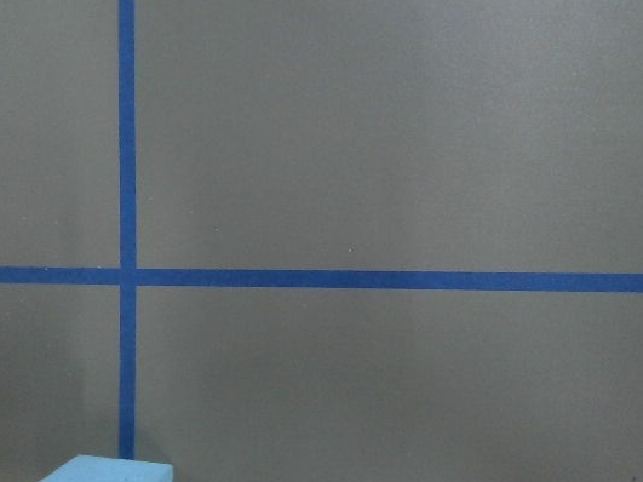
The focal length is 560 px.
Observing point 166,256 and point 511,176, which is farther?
point 166,256

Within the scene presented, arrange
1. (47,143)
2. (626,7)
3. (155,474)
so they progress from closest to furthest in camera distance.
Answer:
(626,7)
(155,474)
(47,143)

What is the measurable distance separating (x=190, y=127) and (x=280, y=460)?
0.650ft

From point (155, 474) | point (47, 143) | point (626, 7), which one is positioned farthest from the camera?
point (47, 143)

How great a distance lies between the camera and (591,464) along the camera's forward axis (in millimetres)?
296

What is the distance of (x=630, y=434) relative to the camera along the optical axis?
29.2 centimetres

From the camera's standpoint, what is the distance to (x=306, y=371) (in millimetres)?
320

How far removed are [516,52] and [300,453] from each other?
9.97 inches

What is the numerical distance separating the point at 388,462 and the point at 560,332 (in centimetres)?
11.9

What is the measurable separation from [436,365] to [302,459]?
9.4 centimetres

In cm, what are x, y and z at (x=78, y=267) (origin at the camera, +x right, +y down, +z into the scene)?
(-14.5, 1.5, 34.1)

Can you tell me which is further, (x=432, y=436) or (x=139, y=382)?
(x=139, y=382)

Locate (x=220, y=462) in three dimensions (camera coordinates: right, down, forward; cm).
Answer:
(-5.8, 12.7, 33.0)

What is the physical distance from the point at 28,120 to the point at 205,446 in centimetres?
22.1

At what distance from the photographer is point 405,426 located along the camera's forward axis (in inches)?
12.28

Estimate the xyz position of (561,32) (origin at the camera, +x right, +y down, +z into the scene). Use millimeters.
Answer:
(129, -113, 292)

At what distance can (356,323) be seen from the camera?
315 millimetres

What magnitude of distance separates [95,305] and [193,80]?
145 mm

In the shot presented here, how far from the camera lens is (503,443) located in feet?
0.996

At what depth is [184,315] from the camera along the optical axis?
33.1cm

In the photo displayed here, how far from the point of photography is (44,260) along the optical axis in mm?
344

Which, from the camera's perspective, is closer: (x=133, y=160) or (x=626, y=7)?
(x=626, y=7)

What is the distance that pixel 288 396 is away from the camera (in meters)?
0.322
